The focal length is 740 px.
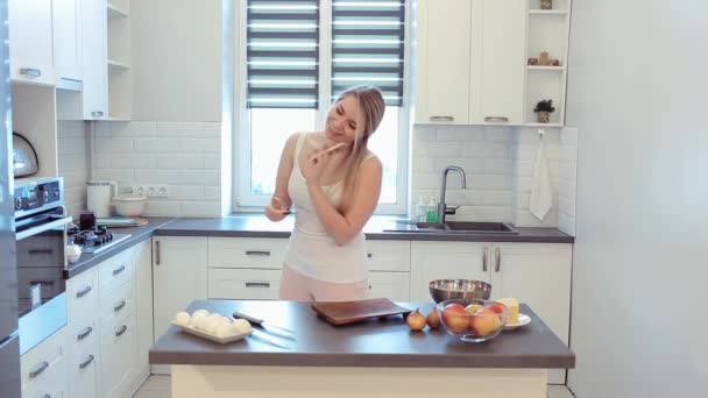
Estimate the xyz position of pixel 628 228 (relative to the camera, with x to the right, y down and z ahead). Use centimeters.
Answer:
(123, 13, 333)

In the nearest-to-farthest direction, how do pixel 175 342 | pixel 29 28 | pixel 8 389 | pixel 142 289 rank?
1. pixel 175 342
2. pixel 8 389
3. pixel 29 28
4. pixel 142 289

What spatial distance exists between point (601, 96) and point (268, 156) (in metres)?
2.28

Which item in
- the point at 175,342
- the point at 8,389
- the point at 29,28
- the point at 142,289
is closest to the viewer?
the point at 175,342

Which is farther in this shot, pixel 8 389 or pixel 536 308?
pixel 536 308

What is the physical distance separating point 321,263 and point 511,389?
40.1 inches

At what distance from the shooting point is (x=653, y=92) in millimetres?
3088

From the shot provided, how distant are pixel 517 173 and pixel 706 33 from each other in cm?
204

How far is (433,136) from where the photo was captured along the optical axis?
4742 mm

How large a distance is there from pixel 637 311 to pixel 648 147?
71cm

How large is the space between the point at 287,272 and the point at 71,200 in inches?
80.5

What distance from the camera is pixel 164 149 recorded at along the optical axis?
15.5 ft

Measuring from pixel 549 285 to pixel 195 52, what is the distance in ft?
8.40

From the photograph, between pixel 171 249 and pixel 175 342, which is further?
pixel 171 249

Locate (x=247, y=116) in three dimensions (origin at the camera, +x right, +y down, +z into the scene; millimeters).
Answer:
(-722, -556, 5043)

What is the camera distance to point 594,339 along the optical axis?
12.4ft

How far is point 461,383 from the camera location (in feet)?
6.73

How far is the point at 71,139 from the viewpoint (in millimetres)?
4445

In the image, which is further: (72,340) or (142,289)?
(142,289)

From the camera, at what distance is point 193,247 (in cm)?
425

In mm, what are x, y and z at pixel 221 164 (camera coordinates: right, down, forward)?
(-840, -218, 4730)

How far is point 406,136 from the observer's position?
5070 millimetres

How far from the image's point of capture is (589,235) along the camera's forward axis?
3.90m
